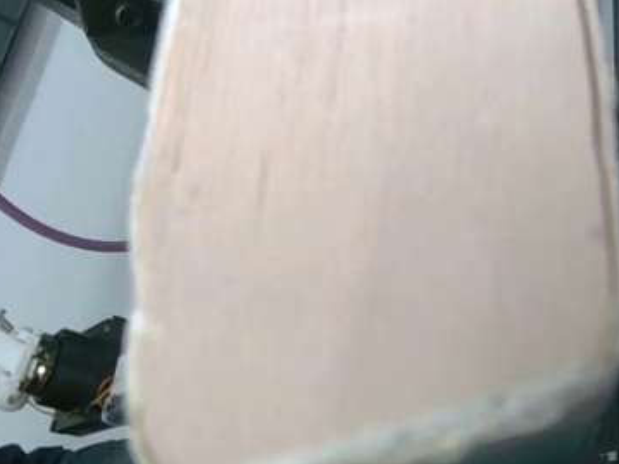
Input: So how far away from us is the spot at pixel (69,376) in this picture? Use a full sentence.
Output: From the viewpoint of this photo, the spot at pixel (69,376) is 103 cm away.
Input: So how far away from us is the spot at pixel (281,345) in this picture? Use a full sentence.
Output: From the viewpoint of this photo, the spot at pixel (281,345) is 4 cm away.
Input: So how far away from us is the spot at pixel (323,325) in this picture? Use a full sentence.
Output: From the viewpoint of this photo, the spot at pixel (323,325) is 4 cm away.
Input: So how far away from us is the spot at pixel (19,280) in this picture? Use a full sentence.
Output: From the viewpoint of this photo, the spot at pixel (19,280) is 222 cm away.
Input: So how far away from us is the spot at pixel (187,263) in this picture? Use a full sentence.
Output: From the viewpoint of this photo, the spot at pixel (187,263) is 5 cm away.
